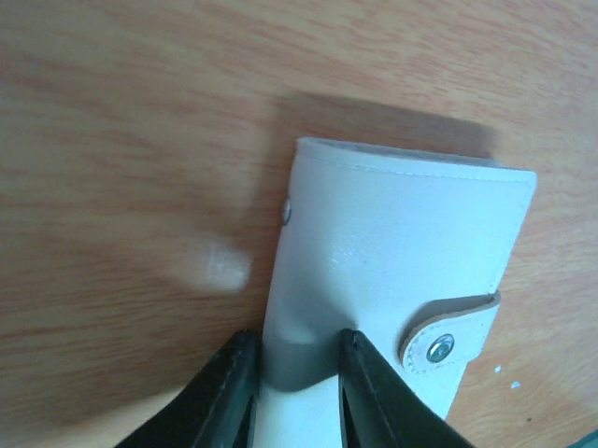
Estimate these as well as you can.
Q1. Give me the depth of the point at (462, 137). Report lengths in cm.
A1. 10.8 centimetres

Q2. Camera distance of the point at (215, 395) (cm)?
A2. 6.2 centimetres

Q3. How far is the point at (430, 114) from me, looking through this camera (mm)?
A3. 99 millimetres

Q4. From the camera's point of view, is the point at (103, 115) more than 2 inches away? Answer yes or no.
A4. Yes

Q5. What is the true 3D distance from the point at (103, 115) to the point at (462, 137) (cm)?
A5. 9.4 centimetres

